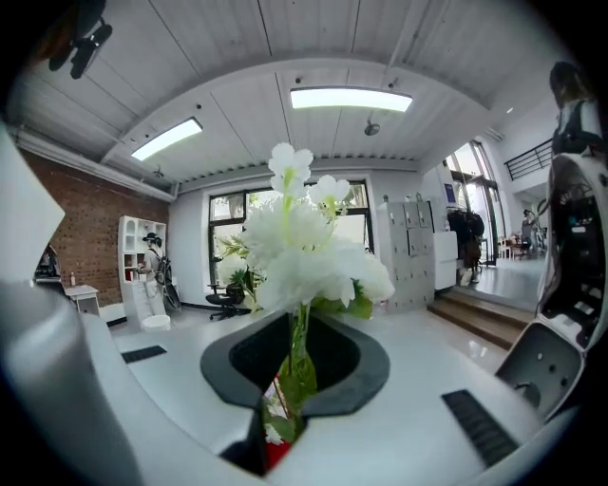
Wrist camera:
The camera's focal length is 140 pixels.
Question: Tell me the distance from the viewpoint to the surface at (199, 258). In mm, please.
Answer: 2765 millimeters

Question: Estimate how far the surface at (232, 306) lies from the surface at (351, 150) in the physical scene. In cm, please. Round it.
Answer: 358 centimeters

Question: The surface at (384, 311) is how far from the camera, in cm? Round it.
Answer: 211 centimeters

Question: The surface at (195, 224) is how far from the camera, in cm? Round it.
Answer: 282 centimeters

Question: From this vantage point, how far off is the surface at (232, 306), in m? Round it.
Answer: 2.33 meters

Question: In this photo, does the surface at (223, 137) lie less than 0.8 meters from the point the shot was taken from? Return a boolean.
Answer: false

